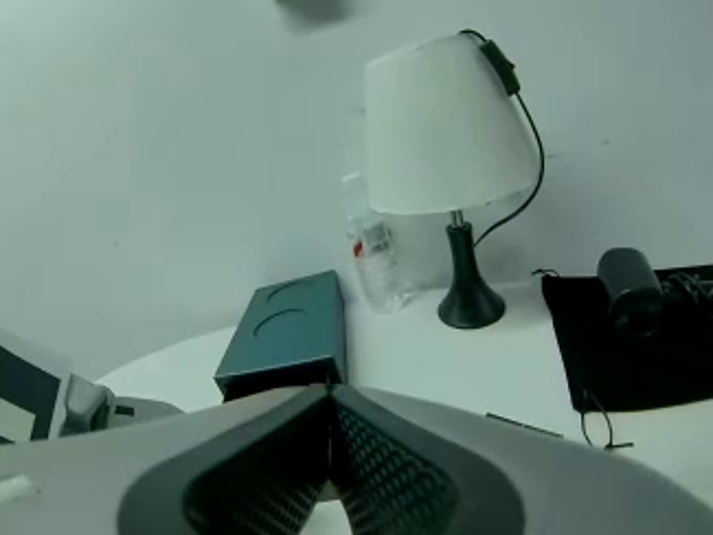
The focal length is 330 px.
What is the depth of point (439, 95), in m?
0.304
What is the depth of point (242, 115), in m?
0.523
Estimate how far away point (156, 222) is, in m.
0.601
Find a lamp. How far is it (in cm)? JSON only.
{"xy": [444, 134], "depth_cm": 30.8}
